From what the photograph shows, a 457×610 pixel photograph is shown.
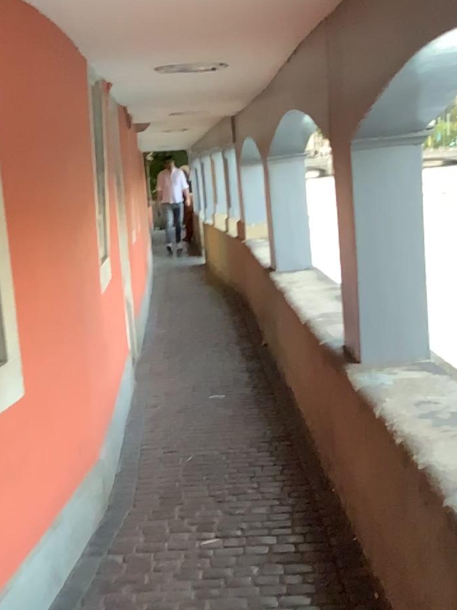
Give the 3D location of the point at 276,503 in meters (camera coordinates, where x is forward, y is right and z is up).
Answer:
(4.42, 0.20, -0.83)

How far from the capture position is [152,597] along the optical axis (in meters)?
3.50

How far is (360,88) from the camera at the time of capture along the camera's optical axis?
368cm

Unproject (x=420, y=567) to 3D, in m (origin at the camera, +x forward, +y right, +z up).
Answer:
(2.73, 0.50, -0.68)

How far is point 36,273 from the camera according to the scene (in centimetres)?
379

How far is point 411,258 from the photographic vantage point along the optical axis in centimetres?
416

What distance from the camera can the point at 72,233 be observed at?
4.17 metres

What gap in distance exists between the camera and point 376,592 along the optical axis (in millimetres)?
3323

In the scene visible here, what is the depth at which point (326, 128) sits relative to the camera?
402 cm

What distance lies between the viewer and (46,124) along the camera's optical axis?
12.9 ft

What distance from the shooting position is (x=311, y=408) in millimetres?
4373

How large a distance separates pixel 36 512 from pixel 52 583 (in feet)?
0.82

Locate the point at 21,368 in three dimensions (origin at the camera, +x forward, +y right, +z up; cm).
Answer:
(352, -69, -21)
